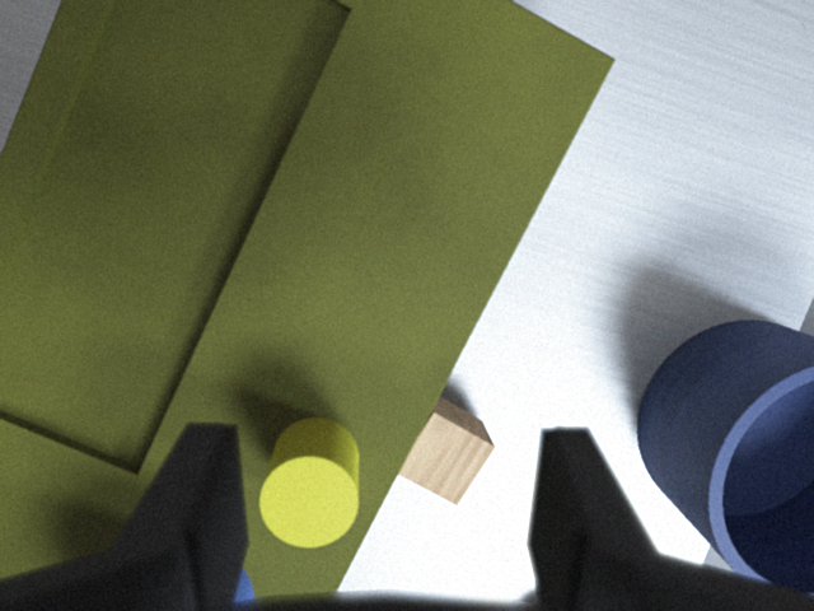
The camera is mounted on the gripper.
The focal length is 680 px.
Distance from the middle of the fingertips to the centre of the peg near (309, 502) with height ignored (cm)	2.5 cm
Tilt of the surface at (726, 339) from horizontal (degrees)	89°
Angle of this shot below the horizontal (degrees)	78°
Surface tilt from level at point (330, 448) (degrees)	90°
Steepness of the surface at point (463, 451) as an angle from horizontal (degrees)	0°
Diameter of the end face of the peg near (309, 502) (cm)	2.0 cm
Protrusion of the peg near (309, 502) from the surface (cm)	2.2 cm
